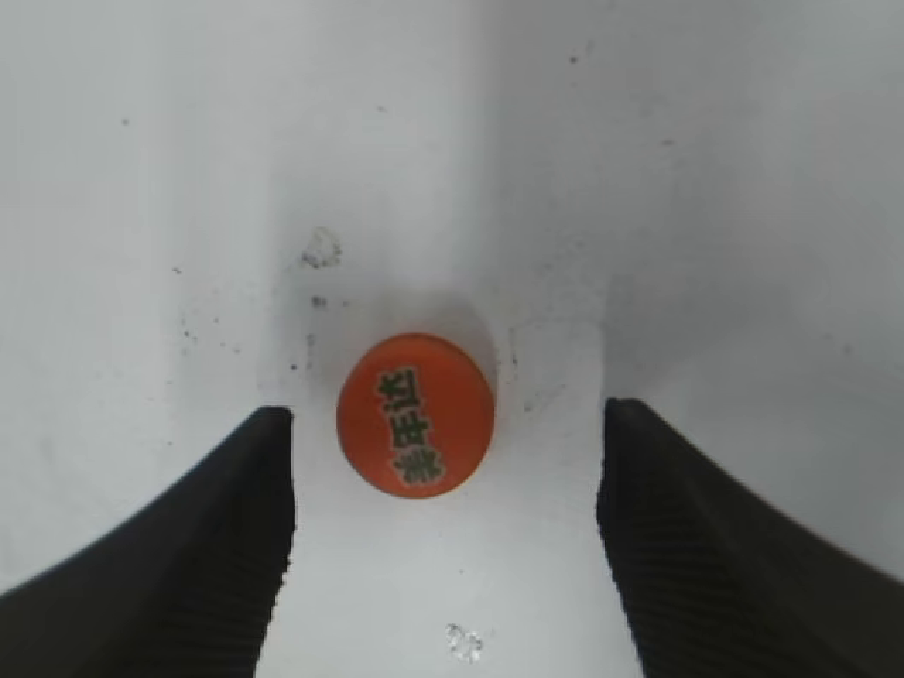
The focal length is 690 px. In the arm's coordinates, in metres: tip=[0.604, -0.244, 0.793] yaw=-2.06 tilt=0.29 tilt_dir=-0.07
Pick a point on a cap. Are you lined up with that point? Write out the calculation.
Cap: at (417, 411)
Where the gripper would land: (450, 451)
Gap right in the picture ≈ -0.005 m
Gap up in the picture ≈ 0.007 m
Picture right, in the arm's axes = (cos(yaw), sin(yaw)) = (cos(-2.06), sin(-2.06)) = (-0.470, -0.883)
Picture up, in the arm's axes = (-sin(yaw), cos(yaw)) = (0.883, -0.470)
Move = gap right · picture right + gap up · picture up = -0.005 · (-0.470, -0.883) + 0.007 · (0.883, -0.470) = (0.009, 0.001) m
Target = tip + move = (0.604, -0.244) + (0.009, 0.001) = (0.613, -0.243) m
Distance to move = √(0.009² + 0.001²) = 0.009 m
Lined up (within 0.02 m)? 0.009 < 0.02, so yes
